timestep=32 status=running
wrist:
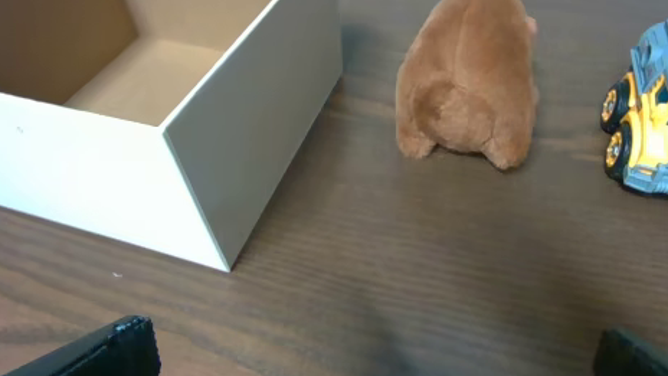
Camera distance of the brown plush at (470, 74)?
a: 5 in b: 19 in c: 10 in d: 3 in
c
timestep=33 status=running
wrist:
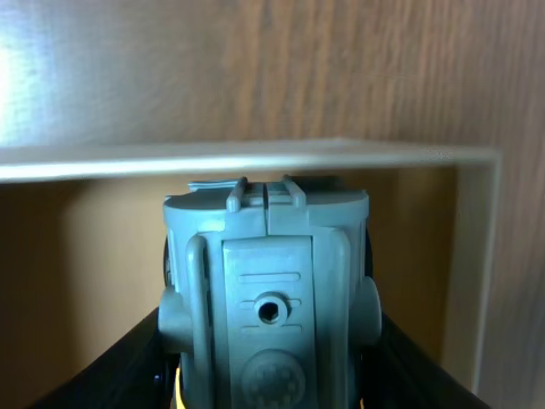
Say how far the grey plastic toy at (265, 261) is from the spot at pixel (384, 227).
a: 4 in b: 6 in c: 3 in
b
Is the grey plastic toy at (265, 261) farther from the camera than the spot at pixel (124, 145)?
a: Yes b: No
b
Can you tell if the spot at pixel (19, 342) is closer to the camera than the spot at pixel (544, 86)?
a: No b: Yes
b
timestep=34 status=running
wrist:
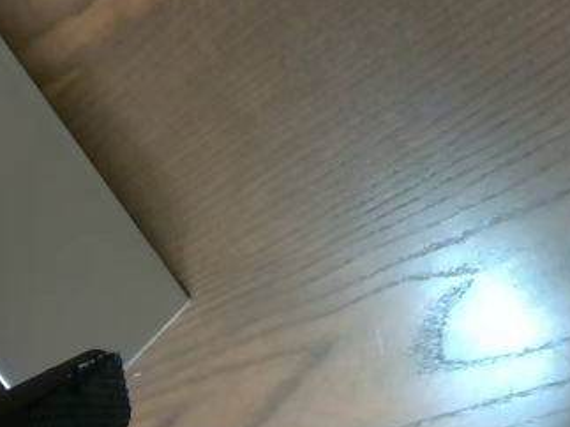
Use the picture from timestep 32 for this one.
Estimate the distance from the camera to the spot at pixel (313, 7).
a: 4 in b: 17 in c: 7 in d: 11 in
d
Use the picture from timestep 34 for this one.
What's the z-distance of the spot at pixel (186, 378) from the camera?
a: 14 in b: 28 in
a
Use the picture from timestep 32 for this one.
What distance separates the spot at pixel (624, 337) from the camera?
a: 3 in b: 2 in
a
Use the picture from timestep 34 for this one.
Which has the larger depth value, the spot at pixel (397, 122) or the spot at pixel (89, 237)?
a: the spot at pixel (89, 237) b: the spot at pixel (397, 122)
a
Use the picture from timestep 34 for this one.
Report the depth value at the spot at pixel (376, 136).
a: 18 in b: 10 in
b
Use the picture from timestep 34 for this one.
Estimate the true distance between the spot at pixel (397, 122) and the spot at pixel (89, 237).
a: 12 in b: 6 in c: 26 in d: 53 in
b
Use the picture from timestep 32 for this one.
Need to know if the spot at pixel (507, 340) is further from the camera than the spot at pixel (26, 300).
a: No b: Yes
a
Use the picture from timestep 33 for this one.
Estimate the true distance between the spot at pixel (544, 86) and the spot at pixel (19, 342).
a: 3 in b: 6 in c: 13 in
c
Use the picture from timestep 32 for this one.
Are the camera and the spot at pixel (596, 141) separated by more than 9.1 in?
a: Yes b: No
a
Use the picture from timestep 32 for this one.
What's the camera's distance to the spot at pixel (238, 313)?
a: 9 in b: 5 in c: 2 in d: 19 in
a
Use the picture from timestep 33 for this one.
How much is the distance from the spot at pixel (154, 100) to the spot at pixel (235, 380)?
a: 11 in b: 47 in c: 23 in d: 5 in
d
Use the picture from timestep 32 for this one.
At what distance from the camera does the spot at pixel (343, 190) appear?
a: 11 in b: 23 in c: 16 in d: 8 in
a
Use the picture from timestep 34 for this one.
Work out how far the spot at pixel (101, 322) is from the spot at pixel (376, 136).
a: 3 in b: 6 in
b
